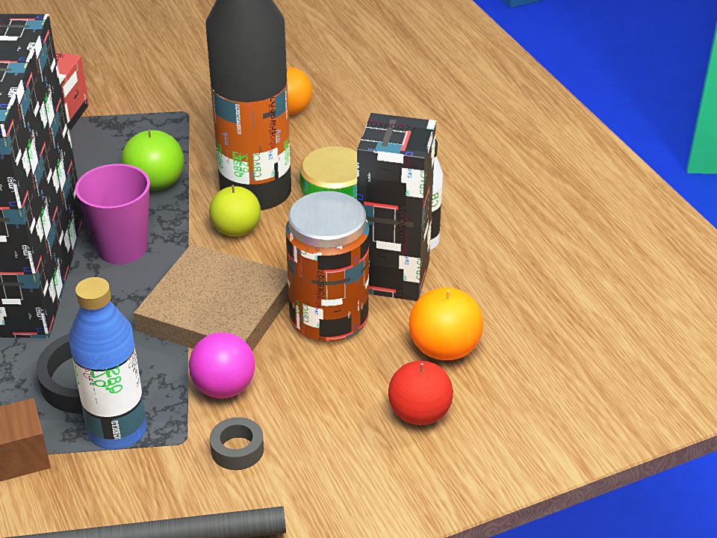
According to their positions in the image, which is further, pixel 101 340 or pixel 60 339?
pixel 60 339

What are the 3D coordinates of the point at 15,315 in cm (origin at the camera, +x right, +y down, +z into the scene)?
(-36.2, 4.9, 135.7)

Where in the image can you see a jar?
(328, 266)

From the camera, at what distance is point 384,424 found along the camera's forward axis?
1.285 meters

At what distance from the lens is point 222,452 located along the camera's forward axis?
48.48 inches

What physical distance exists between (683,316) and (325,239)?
1.366ft

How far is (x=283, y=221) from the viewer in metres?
1.533

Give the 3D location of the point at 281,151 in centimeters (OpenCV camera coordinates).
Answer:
(-9.0, -13.9, 151.4)

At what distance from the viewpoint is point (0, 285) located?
52.32 inches

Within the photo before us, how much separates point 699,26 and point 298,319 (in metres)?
2.616

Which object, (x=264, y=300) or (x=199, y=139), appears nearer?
(x=264, y=300)

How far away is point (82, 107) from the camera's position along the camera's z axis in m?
1.701

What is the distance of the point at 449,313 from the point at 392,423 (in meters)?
0.126

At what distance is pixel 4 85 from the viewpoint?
49.24 inches

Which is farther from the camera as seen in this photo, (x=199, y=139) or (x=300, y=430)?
(x=199, y=139)

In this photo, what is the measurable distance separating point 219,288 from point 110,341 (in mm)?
240

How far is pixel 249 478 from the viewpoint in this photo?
1231 millimetres

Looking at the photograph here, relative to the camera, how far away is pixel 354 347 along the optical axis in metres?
1.368
